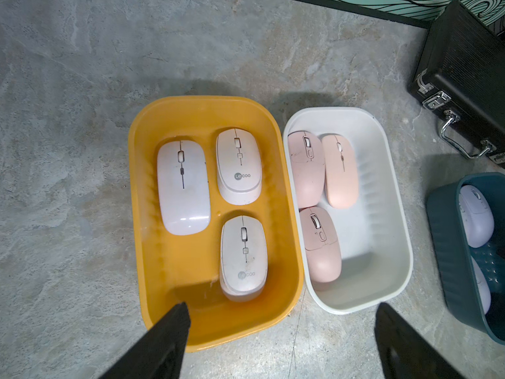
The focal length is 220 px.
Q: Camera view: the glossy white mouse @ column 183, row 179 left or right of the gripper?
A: left
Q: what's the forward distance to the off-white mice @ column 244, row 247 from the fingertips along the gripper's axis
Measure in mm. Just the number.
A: 154
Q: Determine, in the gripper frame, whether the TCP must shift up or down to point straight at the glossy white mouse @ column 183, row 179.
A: down
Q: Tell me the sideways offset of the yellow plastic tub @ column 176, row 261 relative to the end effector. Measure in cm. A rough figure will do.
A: left: 13
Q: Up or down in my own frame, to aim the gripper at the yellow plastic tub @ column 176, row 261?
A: down
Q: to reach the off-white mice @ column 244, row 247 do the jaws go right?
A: no
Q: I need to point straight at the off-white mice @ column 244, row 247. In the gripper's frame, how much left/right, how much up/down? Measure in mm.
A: left: 46 and down: 105
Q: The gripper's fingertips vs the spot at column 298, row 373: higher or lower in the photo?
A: higher
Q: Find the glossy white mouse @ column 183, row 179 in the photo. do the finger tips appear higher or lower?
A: lower
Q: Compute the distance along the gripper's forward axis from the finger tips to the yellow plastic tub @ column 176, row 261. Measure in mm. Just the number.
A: 142
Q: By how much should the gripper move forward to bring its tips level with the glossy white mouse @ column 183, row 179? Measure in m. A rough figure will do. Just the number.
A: 0.18
